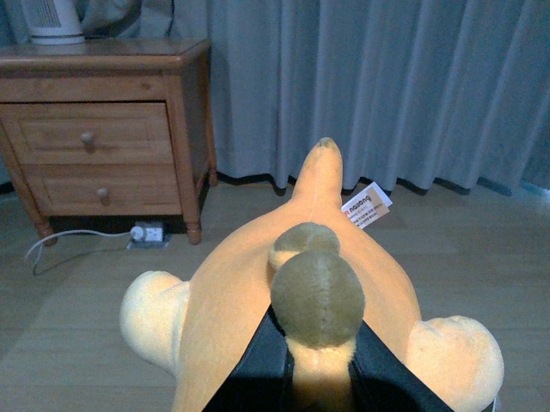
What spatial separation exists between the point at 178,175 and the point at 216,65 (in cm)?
43.5

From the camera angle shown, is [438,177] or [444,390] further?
[438,177]

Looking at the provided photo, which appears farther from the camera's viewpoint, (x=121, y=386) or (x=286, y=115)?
(x=286, y=115)

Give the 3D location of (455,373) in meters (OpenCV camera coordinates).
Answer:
(0.070, 0.064, 0.132)

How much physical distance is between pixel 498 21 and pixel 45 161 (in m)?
1.289

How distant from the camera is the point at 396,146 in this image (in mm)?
1151

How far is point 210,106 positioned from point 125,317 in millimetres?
1034

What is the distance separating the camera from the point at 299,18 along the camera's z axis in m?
0.975

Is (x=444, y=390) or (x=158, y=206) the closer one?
(x=444, y=390)

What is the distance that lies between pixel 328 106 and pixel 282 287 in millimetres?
1134

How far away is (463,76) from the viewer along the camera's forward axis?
3.330 ft

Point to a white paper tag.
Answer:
(367, 207)

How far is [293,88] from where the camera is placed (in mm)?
1085

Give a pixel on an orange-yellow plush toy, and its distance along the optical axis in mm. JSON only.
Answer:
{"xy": [258, 291], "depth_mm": 95}

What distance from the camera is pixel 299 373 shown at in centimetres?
6.6

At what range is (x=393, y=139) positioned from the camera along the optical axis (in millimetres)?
1146

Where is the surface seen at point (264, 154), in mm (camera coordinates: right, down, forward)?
(-39, -198, 1244)

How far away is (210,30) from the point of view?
1.013 m

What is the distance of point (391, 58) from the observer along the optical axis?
3.449 ft
